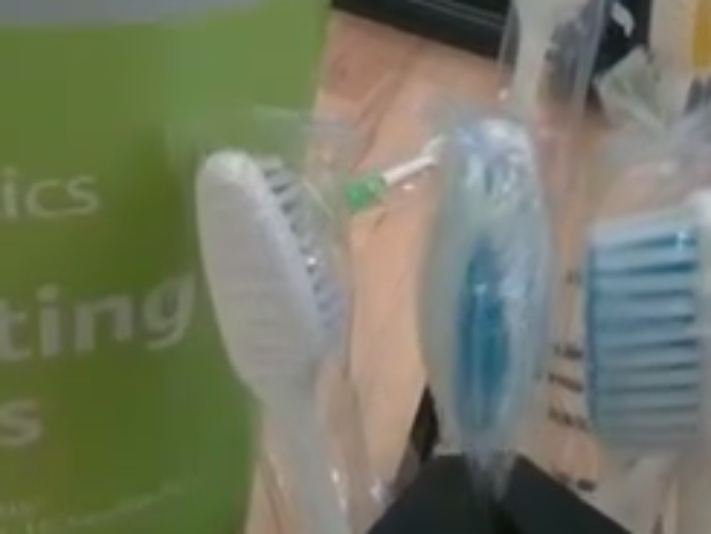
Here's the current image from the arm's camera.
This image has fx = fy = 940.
> Range to the spot at pixel column 500, row 474? No need to be exact.
95 millimeters
> At which pixel can you see a wrapped blue-bristled toothbrush, and how far away, in millimetres?
column 480, row 320, 99 millimeters
